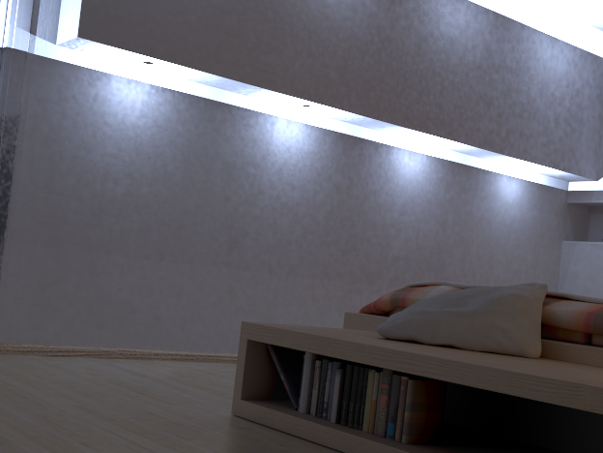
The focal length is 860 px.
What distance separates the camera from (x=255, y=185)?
4465 mm

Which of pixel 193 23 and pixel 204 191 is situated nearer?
pixel 193 23

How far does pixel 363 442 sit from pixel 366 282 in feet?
8.92

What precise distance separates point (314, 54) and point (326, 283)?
1247 mm

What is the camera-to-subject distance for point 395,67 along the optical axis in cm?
478

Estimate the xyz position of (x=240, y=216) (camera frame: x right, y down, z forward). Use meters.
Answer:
(-0.32, -0.05, 4.41)

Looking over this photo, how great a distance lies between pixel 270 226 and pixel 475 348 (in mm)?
2112

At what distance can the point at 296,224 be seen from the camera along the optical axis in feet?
15.2

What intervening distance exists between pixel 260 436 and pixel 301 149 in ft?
7.99

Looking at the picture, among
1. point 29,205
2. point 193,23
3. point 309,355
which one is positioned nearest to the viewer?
point 309,355

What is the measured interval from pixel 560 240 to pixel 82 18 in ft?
12.7

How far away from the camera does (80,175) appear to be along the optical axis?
12.6 ft

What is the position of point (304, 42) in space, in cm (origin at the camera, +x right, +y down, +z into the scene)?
(1, -93, 437)

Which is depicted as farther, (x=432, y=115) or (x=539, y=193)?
(x=539, y=193)

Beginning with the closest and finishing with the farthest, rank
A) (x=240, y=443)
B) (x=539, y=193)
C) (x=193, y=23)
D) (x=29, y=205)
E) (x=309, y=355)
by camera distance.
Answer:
(x=240, y=443) → (x=309, y=355) → (x=29, y=205) → (x=193, y=23) → (x=539, y=193)

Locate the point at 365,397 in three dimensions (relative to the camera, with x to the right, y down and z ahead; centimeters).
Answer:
(18, 48, 242)

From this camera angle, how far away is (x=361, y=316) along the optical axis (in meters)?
3.27

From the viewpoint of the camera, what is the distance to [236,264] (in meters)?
4.40

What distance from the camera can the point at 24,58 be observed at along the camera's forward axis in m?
3.66

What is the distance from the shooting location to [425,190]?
17.3ft

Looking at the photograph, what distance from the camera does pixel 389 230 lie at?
16.7 ft

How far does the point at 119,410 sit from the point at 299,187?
2.28m
